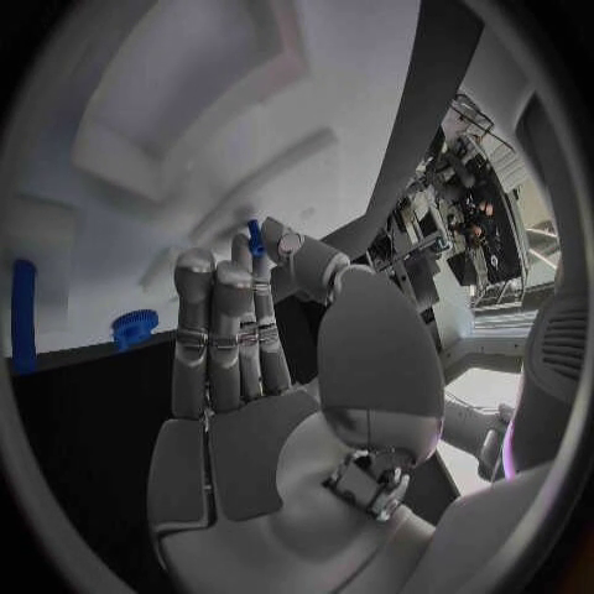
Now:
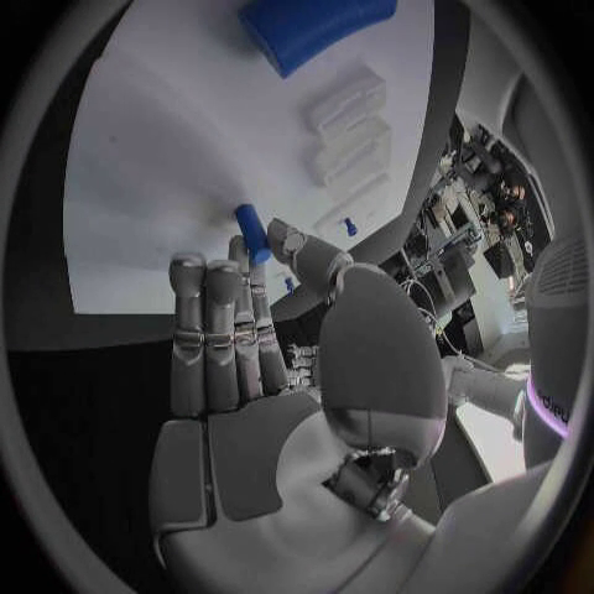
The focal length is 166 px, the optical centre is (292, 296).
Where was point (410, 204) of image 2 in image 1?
[377, 205]
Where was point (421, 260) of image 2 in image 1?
[385, 264]
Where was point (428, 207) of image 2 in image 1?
[397, 210]
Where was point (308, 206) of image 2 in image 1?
[158, 204]
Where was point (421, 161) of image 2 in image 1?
[402, 134]
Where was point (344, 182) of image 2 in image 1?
[221, 146]
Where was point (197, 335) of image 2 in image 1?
moved
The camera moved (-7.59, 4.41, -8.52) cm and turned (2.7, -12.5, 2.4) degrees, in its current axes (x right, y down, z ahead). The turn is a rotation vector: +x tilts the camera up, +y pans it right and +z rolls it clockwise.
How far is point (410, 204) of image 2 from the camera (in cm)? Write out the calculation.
Match in image 1: (377, 205)
Lens distortion: too large to triangulate
Estimated depth ≈ 26.9 cm
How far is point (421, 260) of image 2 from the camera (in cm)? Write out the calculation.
Match in image 1: (385, 264)
Lens distortion: too large to triangulate
Estimated depth ≈ 105.1 cm
